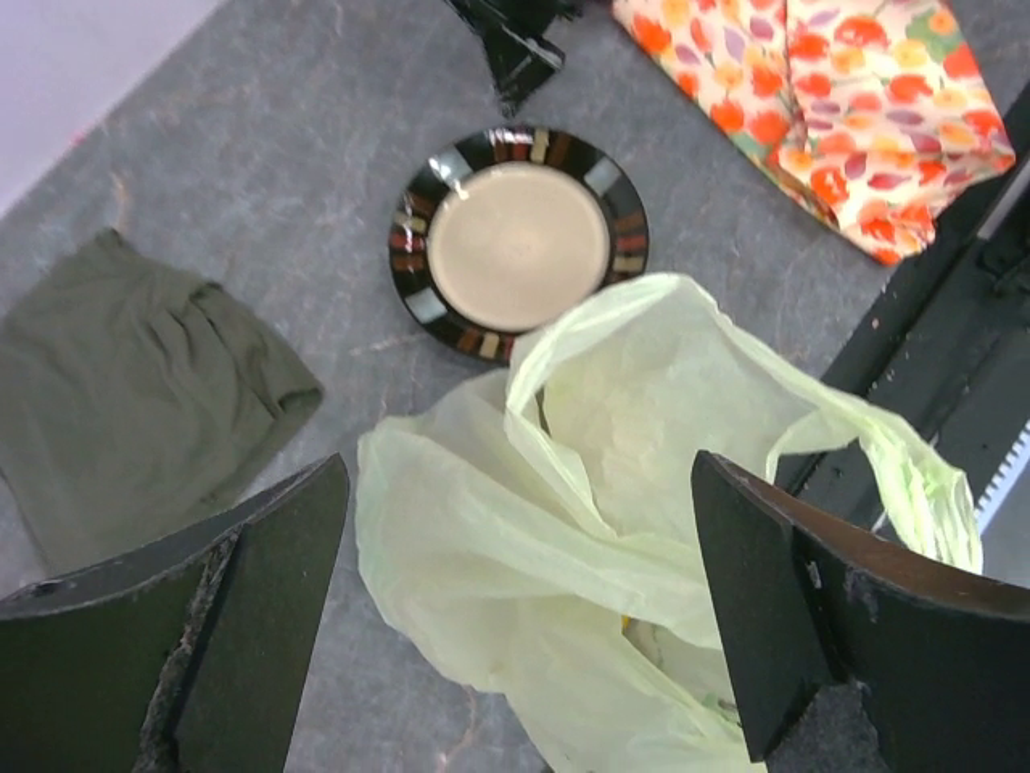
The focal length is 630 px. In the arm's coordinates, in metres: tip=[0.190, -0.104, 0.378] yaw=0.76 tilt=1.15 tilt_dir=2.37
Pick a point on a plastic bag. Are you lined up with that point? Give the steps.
Plastic bag: at (527, 508)
Spot straight below the gripper: (550, 513)
Offset right in the image ≈ -0.011 m
Offset up in the image ≈ 0.003 m
Image right, in the arm's axes = (cos(yaw), sin(yaw)) = (cos(0.76), sin(0.76)) = (0.725, 0.689)
Image up, in the arm's axes = (-sin(yaw), cos(yaw)) = (-0.689, 0.725)
Move = offset right × image right + offset up × image up = -0.011 × (0.725, 0.689) + 0.003 × (-0.689, 0.725) = (-0.010, -0.005) m
New position = tip + move = (0.190, -0.104) + (-0.010, -0.005) = (0.180, -0.109) m
Length of the move = √((-0.010)² + (-0.005)²) = 0.011 m
Lined up (within 0.02 m)? 0.011 < 0.02, so yes
